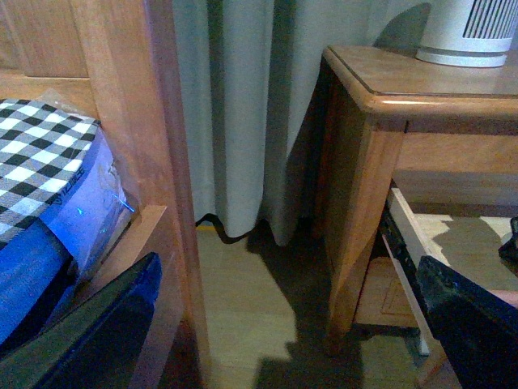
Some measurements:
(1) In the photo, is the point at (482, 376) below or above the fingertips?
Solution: Below
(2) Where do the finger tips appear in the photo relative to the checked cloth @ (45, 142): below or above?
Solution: Below
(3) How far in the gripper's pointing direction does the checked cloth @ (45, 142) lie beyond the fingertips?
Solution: 5.8 in
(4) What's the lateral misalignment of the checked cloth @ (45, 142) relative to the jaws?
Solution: Left: 6.5 in
